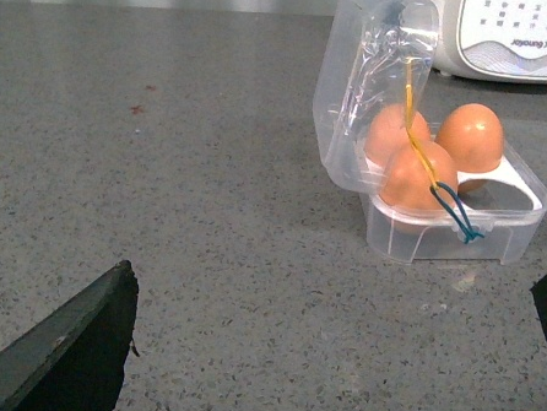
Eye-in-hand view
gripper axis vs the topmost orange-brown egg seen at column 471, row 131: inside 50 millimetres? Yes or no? No.
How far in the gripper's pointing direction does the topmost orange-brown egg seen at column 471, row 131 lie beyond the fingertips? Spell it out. One hundred eighty-five millimetres.
